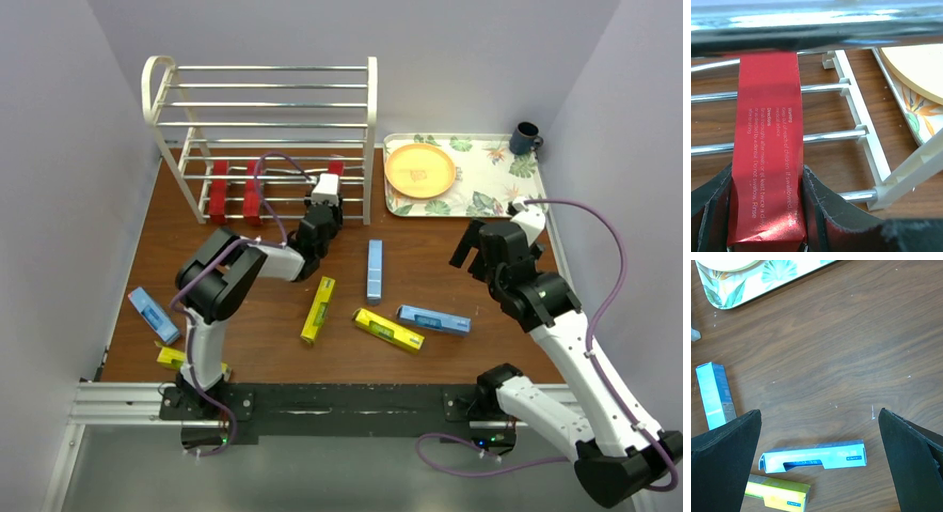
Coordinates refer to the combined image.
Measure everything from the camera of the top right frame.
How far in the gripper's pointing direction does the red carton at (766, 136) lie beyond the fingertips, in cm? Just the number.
0.9
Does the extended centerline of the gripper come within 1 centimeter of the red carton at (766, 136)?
No
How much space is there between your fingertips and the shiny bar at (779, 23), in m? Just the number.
0.092
